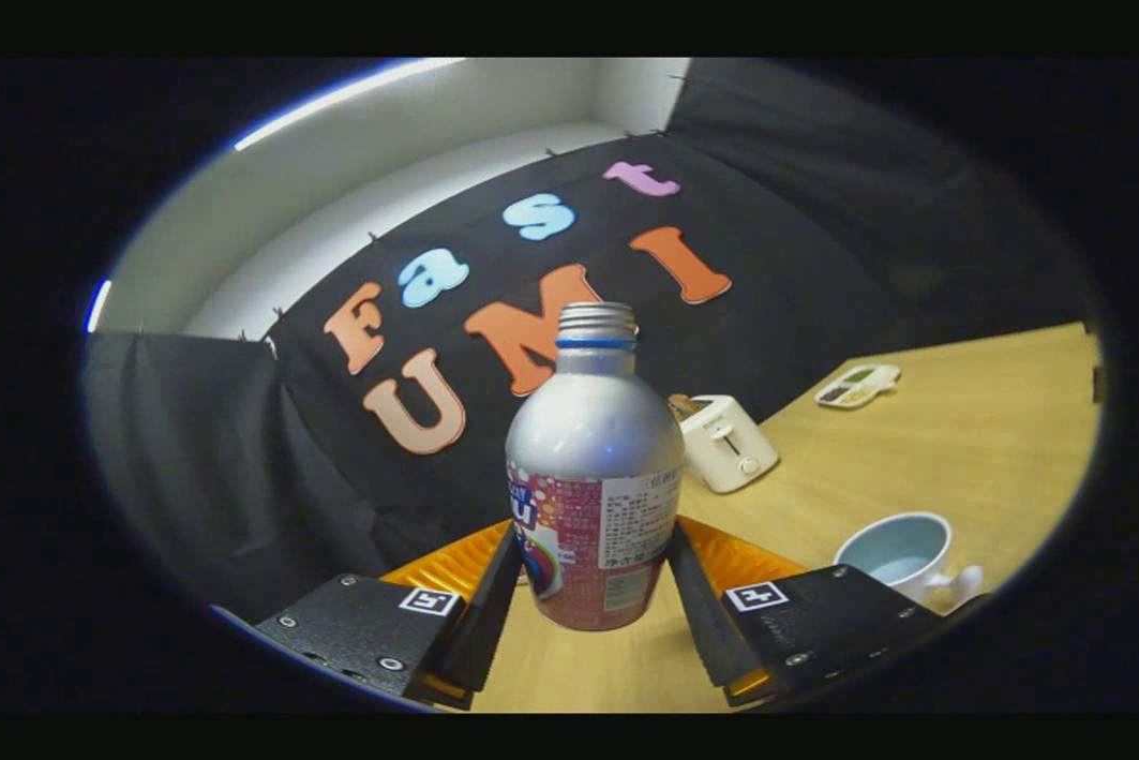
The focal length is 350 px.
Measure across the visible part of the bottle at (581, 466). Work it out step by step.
Real size ≈ 5.9 cm
Edges: (507, 466), (684, 466)
Apparent size = 684 - 507 = 177 px
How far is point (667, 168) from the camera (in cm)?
85.6
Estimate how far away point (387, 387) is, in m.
0.99
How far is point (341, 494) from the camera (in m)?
1.00
